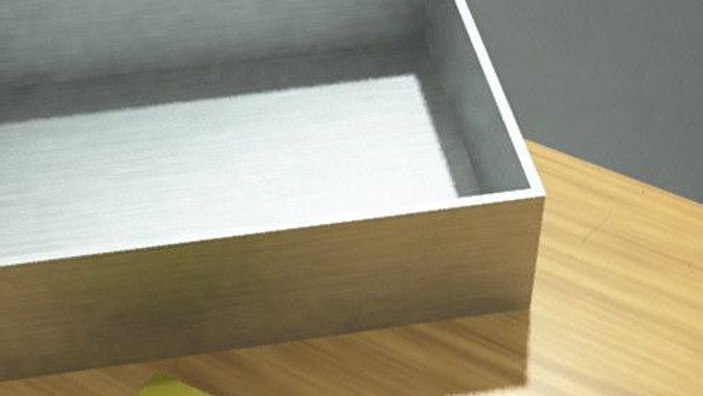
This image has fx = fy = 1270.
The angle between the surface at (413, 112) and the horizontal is 0°.
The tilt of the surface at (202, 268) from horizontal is 90°.
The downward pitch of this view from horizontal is 44°.
